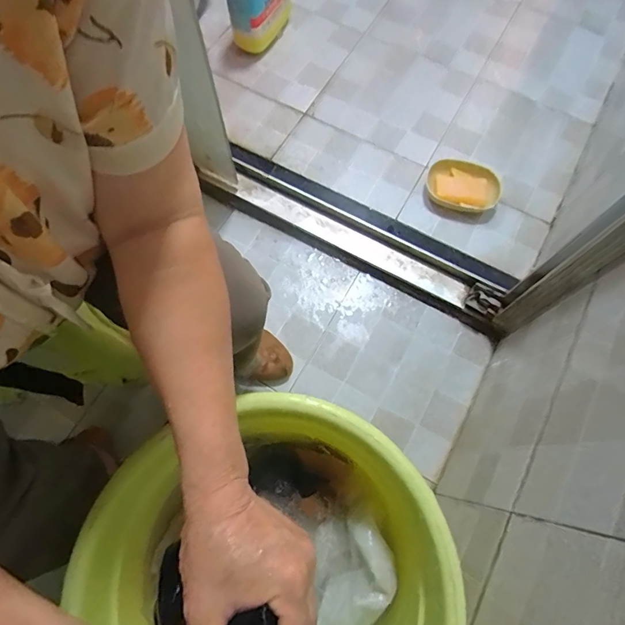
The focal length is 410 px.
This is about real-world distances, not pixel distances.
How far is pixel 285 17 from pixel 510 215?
0.72 m

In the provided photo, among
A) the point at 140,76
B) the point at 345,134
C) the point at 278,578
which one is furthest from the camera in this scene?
the point at 345,134

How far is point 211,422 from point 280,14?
1.07 m

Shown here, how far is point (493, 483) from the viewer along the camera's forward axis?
55.9 cm

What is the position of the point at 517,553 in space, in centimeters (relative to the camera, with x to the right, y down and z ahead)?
(19.4, 22.8, 39.2)

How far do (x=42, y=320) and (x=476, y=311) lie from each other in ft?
2.23

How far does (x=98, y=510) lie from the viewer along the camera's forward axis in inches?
15.96

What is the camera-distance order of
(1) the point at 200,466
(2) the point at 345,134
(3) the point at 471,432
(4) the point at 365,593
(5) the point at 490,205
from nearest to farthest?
(1) the point at 200,466
(4) the point at 365,593
(3) the point at 471,432
(5) the point at 490,205
(2) the point at 345,134

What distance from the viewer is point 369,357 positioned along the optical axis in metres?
0.78

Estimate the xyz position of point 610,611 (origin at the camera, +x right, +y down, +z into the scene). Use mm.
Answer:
(188, 188, 261)

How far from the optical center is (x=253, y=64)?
3.225 feet

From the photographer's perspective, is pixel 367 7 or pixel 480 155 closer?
pixel 480 155

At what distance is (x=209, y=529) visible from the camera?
0.26 meters

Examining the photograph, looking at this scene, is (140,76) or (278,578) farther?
(278,578)

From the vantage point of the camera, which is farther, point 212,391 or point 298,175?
point 298,175

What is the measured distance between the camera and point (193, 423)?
0.28 m

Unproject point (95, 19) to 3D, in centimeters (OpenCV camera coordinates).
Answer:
(-10.2, -13.7, 19.4)

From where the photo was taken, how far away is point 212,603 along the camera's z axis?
247 mm

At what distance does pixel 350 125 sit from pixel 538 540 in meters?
0.87

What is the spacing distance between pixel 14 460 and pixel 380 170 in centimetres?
78.7

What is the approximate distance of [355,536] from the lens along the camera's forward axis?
0.50m

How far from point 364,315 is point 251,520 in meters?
0.57

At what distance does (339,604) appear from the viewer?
0.48 metres
